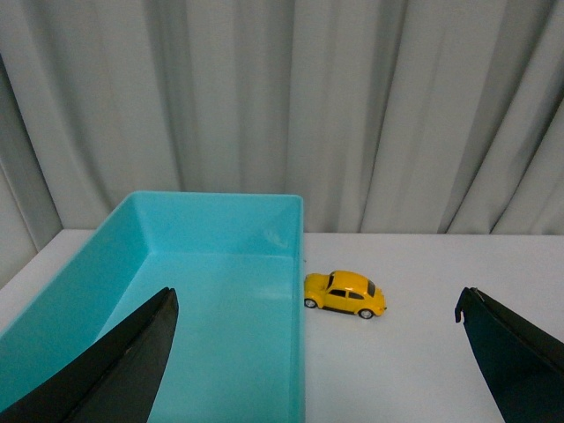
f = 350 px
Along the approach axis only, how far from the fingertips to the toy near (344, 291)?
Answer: Looks like 24.1 cm.
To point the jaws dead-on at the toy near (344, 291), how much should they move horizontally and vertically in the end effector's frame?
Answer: Jog 6.6 cm right and 21.7 cm down.
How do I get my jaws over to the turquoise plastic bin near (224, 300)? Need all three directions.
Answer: The move is 8.2 cm left, 24.8 cm down and 25.9 cm forward.
